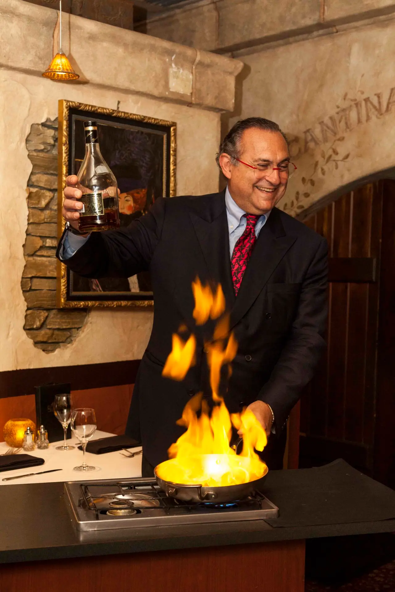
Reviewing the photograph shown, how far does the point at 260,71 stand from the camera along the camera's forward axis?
471 cm

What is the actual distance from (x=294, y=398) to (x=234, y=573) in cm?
73

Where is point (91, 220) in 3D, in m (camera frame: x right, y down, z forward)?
(-0.32, -0.23, 2.08)

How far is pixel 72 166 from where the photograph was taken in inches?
144

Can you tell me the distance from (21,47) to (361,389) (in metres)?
2.92

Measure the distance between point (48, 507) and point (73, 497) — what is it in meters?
0.06

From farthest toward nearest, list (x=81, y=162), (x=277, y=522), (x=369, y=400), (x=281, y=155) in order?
(x=369, y=400)
(x=81, y=162)
(x=281, y=155)
(x=277, y=522)

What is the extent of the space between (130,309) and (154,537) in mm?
2708

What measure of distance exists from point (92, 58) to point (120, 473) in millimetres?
2241

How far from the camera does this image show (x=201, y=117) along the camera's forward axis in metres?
4.36

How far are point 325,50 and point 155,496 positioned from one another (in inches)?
136

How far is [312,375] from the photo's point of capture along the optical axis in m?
2.35

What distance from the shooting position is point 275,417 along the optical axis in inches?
84.0

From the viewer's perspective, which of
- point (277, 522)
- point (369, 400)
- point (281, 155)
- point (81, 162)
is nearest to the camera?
point (277, 522)

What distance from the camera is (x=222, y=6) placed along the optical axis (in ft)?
15.6

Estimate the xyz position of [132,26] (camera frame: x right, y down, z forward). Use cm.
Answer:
(-40, -164, 416)

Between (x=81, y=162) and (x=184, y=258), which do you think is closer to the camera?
(x=184, y=258)

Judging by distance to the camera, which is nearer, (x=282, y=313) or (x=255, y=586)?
(x=255, y=586)

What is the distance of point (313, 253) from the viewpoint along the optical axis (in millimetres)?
2672

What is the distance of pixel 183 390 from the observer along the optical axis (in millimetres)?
2527

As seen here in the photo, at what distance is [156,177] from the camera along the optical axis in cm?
409

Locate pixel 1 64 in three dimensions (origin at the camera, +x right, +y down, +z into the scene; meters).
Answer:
(-0.96, -1.14, 3.38)

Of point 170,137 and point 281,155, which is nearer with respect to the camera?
point 281,155
